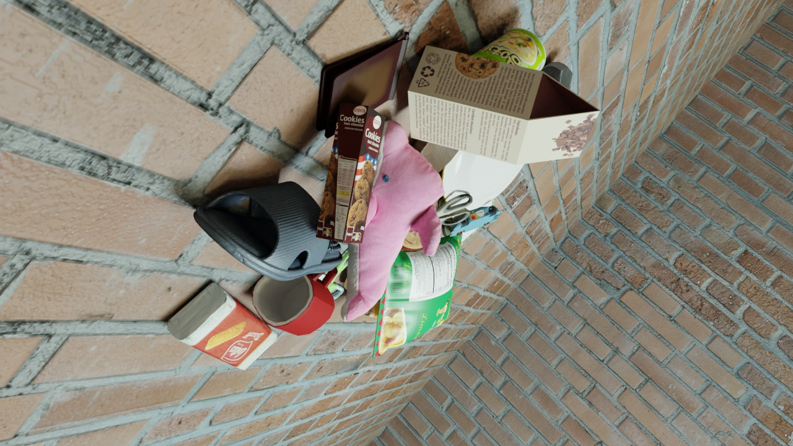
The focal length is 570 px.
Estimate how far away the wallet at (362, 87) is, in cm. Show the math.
Edges: (407, 32), (317, 130)
Actual span ≈ 14.3 cm
Span in the image = √((407 − 317)² + (130 − 32)²) = 133 px
Depth = focal length × actual span / span in the image = 570 × 14.3 / 133 = 61.3 cm
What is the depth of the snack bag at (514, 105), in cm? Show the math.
Edges: (408, 89), (591, 133)
Actual span ≈ 22.2 cm
Span in the image = √((591 − 408)² + (133 − 89)²) = 188 px
Depth = focal length × actual span / span in the image = 570 × 22.2 / 188 = 67.3 cm
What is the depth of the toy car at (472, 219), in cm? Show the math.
Edges: (450, 232), (502, 211)
Actual span ≈ 10.7 cm
Span in the image = √((502 − 450)² + (232 − 211)²) = 56 px
Depth = focal length × actual span / span in the image = 570 × 10.7 / 56 = 108.9 cm
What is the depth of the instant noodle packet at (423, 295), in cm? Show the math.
Edges: (459, 236), (375, 355)
Actual span ≈ 27.3 cm
Span in the image = √((459 − 375)² + (355 − 236)²) = 146 px
Depth = focal length × actual span / span in the image = 570 × 27.3 / 146 = 106.6 cm
